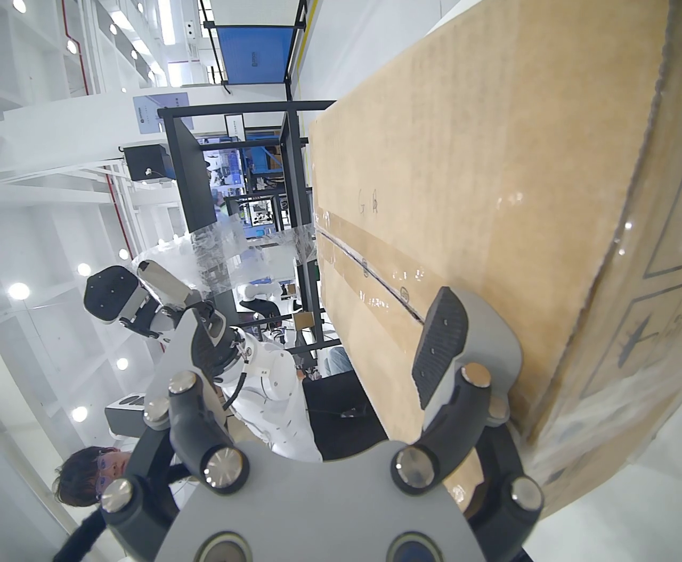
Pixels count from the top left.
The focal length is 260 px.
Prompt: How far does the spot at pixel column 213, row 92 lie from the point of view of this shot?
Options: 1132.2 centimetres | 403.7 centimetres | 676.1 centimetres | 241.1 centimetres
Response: 403.7 centimetres

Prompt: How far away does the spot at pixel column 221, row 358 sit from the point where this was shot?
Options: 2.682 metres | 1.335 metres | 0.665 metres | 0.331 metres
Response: 0.331 metres

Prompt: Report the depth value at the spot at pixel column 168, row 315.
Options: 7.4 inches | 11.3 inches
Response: 11.3 inches

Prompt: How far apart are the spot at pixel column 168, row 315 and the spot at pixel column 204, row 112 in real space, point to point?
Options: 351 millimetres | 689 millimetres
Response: 689 millimetres

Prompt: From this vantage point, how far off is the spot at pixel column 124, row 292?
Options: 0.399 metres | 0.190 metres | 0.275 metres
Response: 0.275 metres

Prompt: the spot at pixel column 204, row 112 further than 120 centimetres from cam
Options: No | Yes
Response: No

